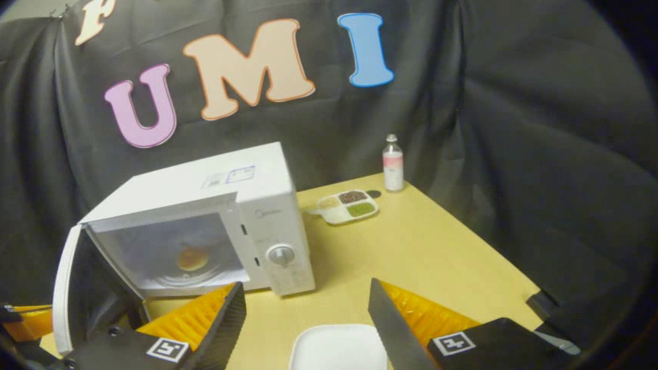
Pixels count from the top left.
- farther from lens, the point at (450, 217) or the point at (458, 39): The point at (458, 39)
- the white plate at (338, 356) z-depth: 0.27 m
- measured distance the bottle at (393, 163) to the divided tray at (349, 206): 0.19 m
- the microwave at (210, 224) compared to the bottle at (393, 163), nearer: The microwave
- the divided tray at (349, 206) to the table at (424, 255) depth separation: 0.22 m
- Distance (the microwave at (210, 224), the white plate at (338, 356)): 0.49 m
